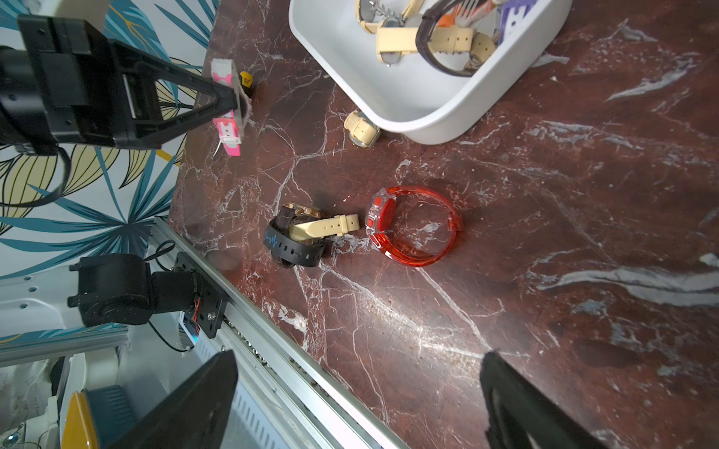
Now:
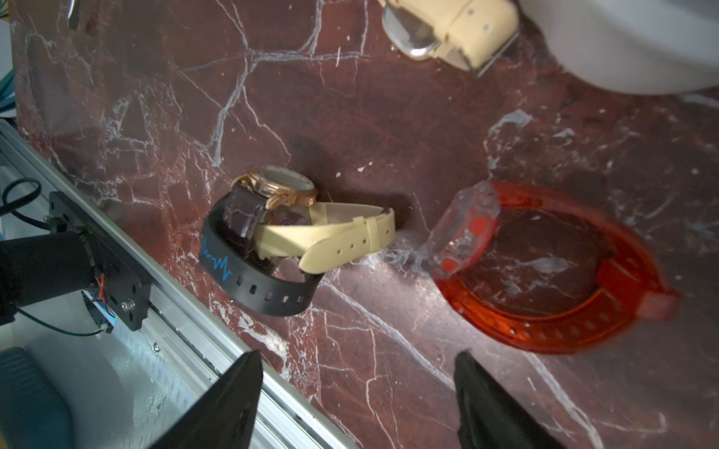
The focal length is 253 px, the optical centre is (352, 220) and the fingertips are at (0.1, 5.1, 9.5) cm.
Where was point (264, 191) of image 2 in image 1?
[295, 208]
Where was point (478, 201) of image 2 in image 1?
[379, 193]
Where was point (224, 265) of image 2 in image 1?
[274, 239]
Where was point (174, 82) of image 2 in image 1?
[259, 177]
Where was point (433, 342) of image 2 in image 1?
[386, 290]
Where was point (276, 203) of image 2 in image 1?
[300, 212]
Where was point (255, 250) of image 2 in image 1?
[289, 235]
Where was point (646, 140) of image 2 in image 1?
[453, 161]
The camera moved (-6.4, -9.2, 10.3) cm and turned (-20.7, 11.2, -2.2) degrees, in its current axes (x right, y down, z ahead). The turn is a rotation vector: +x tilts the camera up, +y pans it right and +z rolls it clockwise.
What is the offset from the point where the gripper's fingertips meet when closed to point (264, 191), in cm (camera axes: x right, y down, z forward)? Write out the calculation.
Same point in image 1: (295, 208)
Lens distortion: small
Corrected for the turn = (295, 208) rotated by (20.7, -11.2, 2.2) degrees = (234, 102)
Disparity in y = 102 - 191 = -89 px
Pixels from centre = 102 - 220 = -118 px
Depth = (focal length * move down - pixels from centre * move ahead) / disparity = (253 * (-9.2) - (-118) * 10.3) / (-89) = (-2327.6 - (-1215.4)) / (-89) = -1112.2 / (-89) = 12.5 cm
Right of the camera = (x - centre x) * depth / focal length = (264 - 352) * 12.5 / 253 = -4.3 cm
Down from the camera = (y - centre y) * depth / focal length = (191 - 220) * 12.5 / 253 = -1.4 cm
Offset = (right, down, depth) - fingertips = (-4.3, -1.4, 12.5) - (0.1, 5.1, 9.5) = (-4.4, -6.5, 3.0) cm
Would closing now pinch that exact spot? no
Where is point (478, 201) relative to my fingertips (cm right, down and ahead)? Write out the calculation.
Same point in image 1: (379, 193)
Lens distortion: small
Corrected for the turn = (379, 193) rotated by (20.7, -11.2, 2.2) degrees = (332, 92)
Disparity in x = 332 - 478 = -146 px
Pixels from centre = 332 - 352 = -20 px
Depth = (focal length * move right - pixels from centre * move ahead) / disparity = (253 * (-6.4) - (-20) * 10.3) / (-146) = (-1619.2 - (-206)) / (-146) = -1413.2 / (-146) = 9.7 cm
Right of the camera = (x - centre x) * depth / focal length = (478 - 352) * 9.7 / 253 = 4.8 cm
Down from the camera = (y - centre y) * depth / focal length = (201 - 220) * 9.7 / 253 = -0.7 cm
Offset = (right, down, depth) - fingertips = (4.8, -0.7, 9.7) - (0.1, 5.1, 9.5) = (4.7, -5.8, 0.2) cm
Would closing now pinch that exact spot? no
